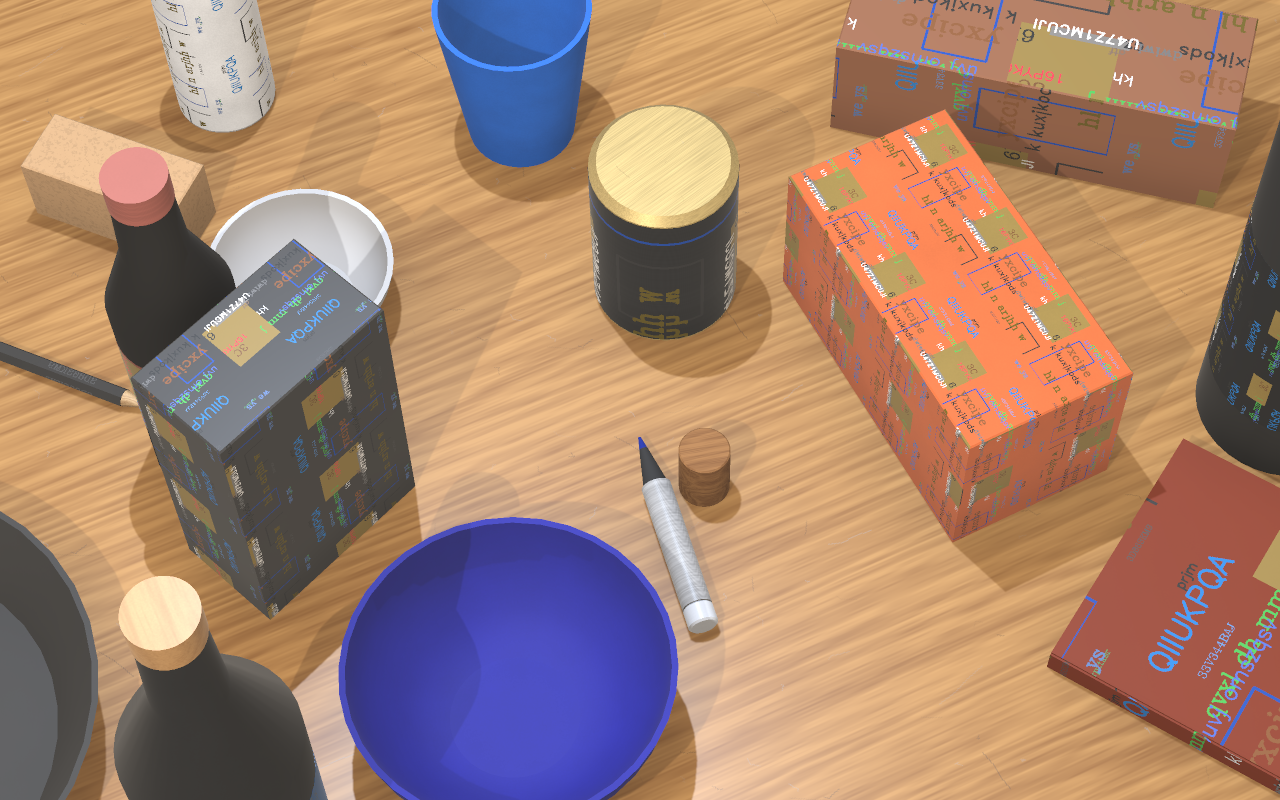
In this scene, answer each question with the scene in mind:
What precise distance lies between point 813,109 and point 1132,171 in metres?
0.175

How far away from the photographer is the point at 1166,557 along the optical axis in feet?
4.218

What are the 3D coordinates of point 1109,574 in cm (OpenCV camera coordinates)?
(22.7, 8.4, 128.2)

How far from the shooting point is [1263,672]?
1.254 m

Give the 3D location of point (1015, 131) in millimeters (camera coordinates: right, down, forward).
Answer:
(198, -141, 1397)

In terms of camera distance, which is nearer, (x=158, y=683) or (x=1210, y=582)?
(x=158, y=683)

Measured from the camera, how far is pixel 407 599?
1255 mm

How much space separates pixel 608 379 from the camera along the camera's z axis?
1359mm

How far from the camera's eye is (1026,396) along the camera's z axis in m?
1.240

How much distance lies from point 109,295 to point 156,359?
5.5 centimetres

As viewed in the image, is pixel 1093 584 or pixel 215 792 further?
pixel 1093 584

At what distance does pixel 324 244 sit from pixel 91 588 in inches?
8.73

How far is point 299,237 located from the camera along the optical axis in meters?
1.392

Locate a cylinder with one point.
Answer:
(704, 467)

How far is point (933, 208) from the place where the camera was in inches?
51.01

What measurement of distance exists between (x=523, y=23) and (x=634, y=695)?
0.385m

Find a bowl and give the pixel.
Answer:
(508,666)

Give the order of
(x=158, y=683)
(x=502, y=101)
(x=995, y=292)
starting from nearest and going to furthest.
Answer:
(x=158, y=683)
(x=995, y=292)
(x=502, y=101)

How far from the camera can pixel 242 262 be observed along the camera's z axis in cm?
138.0
